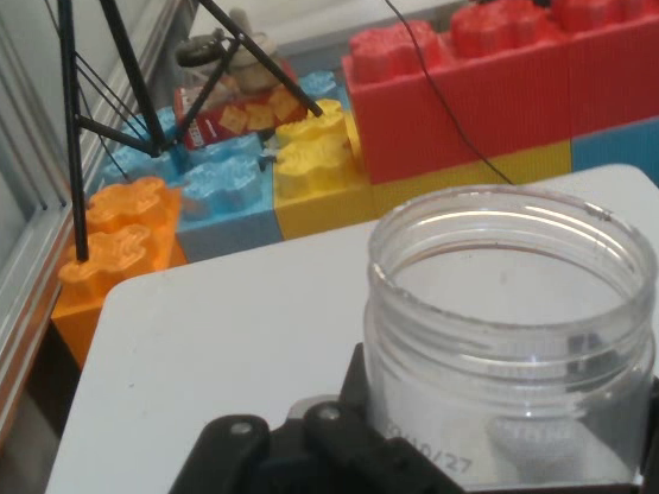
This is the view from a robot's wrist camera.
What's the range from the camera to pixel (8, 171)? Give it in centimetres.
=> 104.0cm
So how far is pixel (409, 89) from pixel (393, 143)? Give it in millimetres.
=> 77mm
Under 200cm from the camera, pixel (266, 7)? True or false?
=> true
